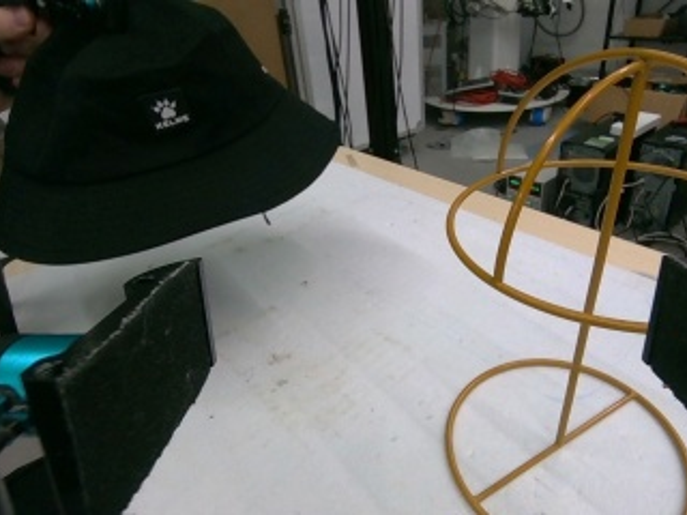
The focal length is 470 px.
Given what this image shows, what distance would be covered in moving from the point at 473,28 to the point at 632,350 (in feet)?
10.76

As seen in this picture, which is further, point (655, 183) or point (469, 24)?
point (469, 24)

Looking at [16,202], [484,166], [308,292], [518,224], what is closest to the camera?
[16,202]

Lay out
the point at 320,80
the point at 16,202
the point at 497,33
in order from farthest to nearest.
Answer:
the point at 497,33 → the point at 320,80 → the point at 16,202

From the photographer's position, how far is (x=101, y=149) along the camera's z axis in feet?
1.13

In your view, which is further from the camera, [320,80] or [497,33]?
[497,33]

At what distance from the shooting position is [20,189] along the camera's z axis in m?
0.36

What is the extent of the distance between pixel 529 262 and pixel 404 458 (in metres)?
0.28

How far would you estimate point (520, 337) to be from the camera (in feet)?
1.33

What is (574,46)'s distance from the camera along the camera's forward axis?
3139 mm

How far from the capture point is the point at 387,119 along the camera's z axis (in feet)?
5.20

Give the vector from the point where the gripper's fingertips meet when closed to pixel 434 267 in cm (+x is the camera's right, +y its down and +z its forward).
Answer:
(8.6, 0.4, 40.5)

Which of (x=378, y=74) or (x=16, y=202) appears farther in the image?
(x=378, y=74)

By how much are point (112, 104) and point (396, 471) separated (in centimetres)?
32.0

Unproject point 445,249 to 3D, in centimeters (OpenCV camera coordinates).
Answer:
(12.1, -0.9, 54.5)

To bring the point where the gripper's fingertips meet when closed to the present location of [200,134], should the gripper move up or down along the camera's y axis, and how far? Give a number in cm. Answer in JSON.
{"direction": "up", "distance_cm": 10.0}

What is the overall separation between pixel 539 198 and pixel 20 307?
166.3cm

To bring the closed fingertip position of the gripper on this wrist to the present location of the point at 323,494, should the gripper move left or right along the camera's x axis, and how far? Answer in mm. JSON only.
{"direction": "left", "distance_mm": 30}

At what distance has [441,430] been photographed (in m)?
0.34

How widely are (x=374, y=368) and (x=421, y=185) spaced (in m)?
0.40

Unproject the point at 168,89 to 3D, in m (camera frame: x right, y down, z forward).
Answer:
(-0.125, -0.121, 0.344)

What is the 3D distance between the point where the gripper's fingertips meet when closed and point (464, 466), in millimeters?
247

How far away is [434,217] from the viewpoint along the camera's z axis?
0.61 metres

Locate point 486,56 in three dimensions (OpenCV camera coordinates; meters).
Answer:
(0.994, -1.395, 3.164)

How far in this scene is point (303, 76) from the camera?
2.11 metres

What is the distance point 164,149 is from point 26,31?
141 millimetres

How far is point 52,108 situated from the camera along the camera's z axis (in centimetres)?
34.3
